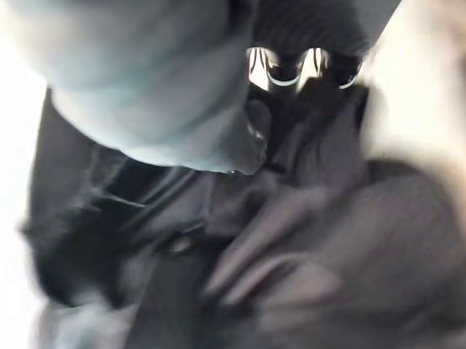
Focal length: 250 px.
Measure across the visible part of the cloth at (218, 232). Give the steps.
Real size ~ 21.6 cm
Opposite edges: (27, 232), (460, 232)
Apparent size = 460 - 27 = 433 px
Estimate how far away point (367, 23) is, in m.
0.067
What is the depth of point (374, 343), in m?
0.112
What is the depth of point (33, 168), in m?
0.134
